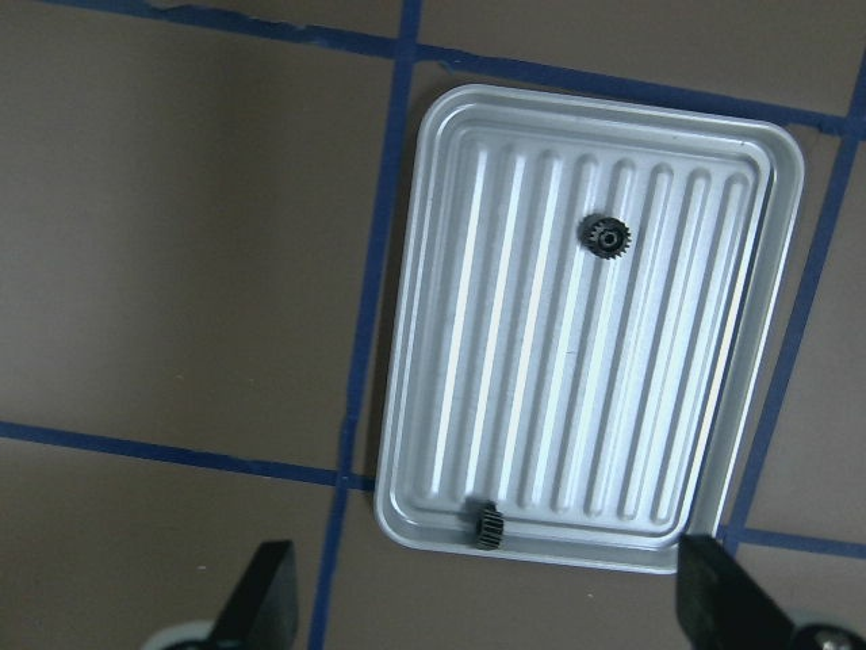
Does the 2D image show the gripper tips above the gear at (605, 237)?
no
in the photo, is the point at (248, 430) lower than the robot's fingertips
no
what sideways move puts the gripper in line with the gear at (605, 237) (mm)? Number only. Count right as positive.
78
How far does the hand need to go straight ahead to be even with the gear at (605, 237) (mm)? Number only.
187
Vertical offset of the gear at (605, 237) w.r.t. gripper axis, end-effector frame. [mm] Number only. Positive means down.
-84
